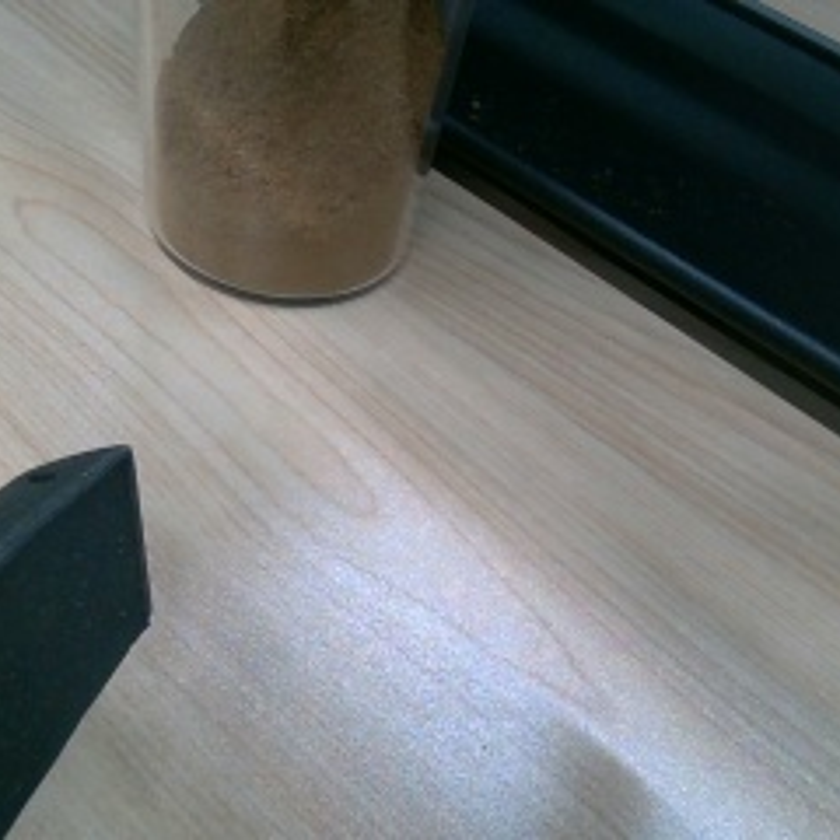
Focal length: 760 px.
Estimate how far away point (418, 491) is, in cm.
10.9
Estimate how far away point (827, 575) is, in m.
0.12
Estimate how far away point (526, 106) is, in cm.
16.9
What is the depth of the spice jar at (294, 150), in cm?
11.7
